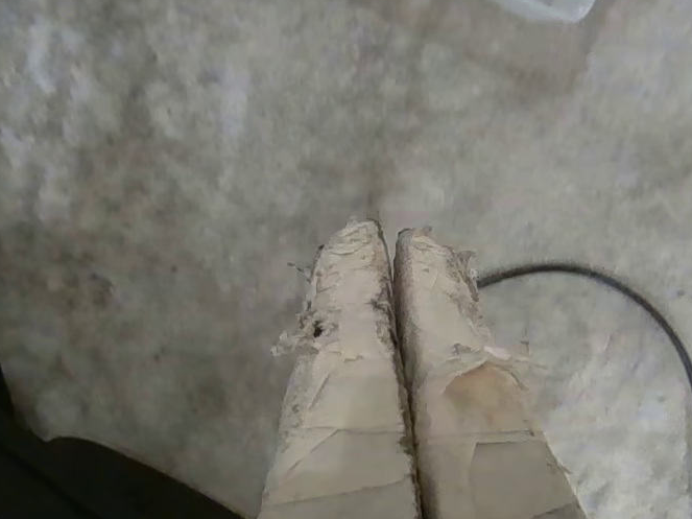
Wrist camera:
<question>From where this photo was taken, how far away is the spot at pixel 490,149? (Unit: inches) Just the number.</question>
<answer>19.6</answer>
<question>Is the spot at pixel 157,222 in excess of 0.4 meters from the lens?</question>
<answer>Yep.</answer>
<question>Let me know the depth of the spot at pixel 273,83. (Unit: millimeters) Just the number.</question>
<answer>495</answer>
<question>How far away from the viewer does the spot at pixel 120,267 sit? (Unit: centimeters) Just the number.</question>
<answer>51.9</answer>
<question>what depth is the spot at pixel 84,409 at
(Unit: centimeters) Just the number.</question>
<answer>53.8</answer>
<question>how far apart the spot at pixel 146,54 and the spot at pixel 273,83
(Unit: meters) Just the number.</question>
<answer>0.095</answer>
